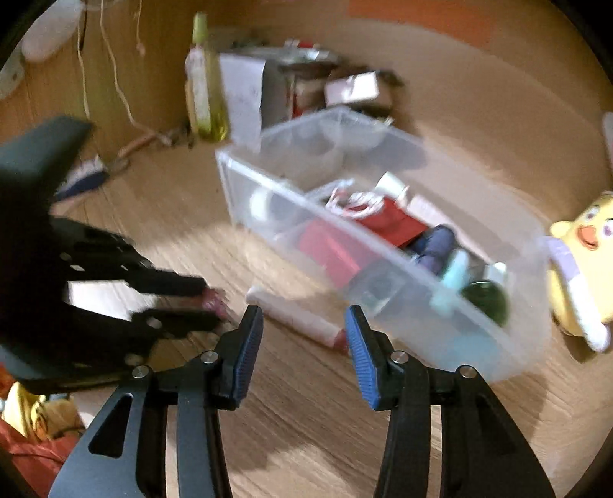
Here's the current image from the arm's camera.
**If I'm looking through this camera, how far away is pixel column 202, row 407?**
about 2.0 in

**If I'm looking through this camera, how far away is pixel column 114, row 311?**
about 6.1 in

**If I'm looking through this camera, how far away is pixel column 363, row 56?**
about 10.0 in

**If I'm looking through this camera, how far away is pixel column 365, row 63?**
about 10.2 in

**If I'm looking through this camera, how far away is pixel column 201, row 183?**
about 10.3 in

